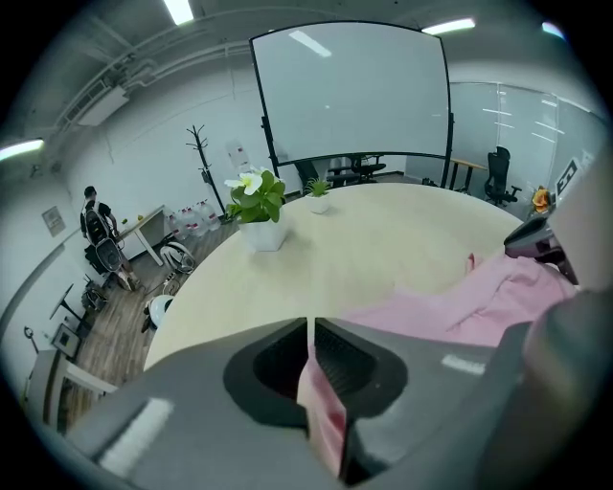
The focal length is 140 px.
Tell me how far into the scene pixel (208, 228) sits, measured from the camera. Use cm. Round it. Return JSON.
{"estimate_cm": 230}

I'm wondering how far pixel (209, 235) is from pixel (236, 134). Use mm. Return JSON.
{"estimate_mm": 1768}

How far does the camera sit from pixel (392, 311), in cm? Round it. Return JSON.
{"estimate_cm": 14}

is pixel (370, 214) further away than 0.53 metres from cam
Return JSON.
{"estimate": false}

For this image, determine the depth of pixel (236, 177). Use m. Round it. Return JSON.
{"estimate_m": 2.23}

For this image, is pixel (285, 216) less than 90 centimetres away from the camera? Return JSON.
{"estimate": true}

